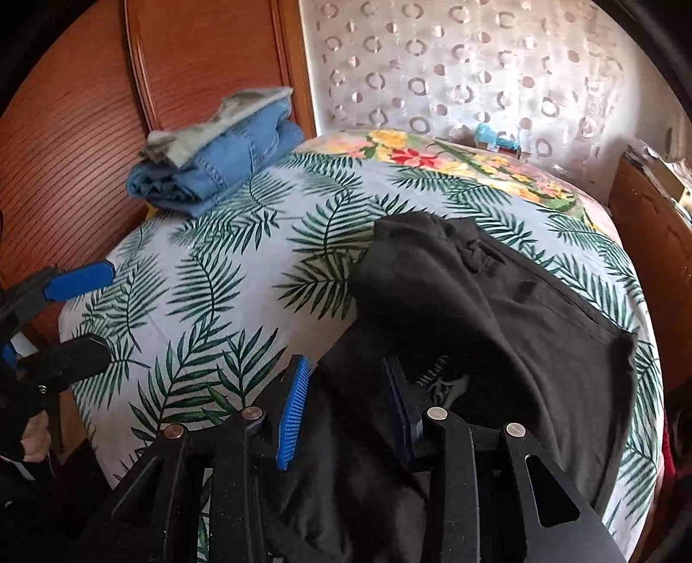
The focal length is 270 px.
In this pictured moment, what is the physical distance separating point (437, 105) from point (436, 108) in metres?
0.030

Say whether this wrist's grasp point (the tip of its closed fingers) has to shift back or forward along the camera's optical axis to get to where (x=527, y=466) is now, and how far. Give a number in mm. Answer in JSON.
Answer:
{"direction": "back", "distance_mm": 74}

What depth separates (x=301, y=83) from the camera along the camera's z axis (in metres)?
1.585

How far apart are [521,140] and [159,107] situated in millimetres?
1966

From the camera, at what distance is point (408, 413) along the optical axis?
80 mm

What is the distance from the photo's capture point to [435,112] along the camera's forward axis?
1.465m

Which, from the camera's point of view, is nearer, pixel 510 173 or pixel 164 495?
pixel 164 495

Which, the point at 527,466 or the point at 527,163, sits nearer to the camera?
the point at 527,466

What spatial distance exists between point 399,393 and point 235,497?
0.063 m

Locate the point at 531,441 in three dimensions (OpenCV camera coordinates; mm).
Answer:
(60, 44, 61)

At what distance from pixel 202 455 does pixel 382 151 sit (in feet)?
3.382

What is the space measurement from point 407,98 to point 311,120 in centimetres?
81.2

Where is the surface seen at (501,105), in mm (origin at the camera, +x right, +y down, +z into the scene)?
(1054, -1281, 1188)

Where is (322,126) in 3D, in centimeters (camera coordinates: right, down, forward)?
(-14.5, -146.1, 193.4)

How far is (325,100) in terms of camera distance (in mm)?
1747

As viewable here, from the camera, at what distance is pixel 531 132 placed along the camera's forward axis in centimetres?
119.4

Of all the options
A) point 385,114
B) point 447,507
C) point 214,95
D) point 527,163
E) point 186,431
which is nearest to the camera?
point 447,507

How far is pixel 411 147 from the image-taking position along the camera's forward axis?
931 millimetres

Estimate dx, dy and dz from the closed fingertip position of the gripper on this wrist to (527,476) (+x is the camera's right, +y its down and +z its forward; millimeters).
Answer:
(50, 11, -80)

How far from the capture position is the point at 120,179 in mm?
519

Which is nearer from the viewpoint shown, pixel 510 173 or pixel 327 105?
pixel 510 173

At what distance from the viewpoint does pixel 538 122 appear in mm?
1115

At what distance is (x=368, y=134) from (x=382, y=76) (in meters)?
0.999

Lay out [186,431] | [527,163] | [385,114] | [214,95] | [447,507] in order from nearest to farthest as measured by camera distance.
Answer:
[447,507] < [186,431] < [214,95] < [527,163] < [385,114]

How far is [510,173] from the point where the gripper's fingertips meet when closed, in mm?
1073

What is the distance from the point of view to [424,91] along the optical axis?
4.539 feet

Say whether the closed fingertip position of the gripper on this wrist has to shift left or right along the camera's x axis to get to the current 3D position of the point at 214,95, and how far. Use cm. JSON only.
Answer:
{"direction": "left", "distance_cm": 44.7}
